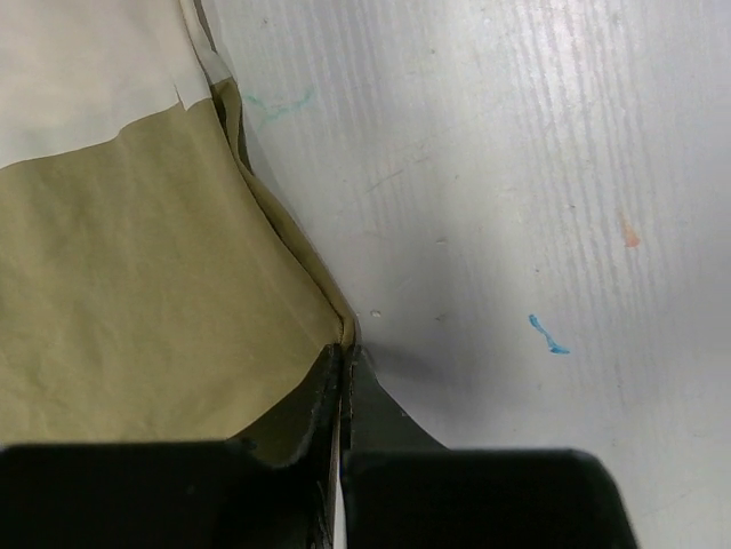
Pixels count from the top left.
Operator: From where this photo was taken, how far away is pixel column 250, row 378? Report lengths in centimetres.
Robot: 16.0 centimetres
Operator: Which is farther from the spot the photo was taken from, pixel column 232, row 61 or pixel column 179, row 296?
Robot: pixel column 179, row 296
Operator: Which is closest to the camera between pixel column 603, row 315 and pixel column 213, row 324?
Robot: pixel column 603, row 315
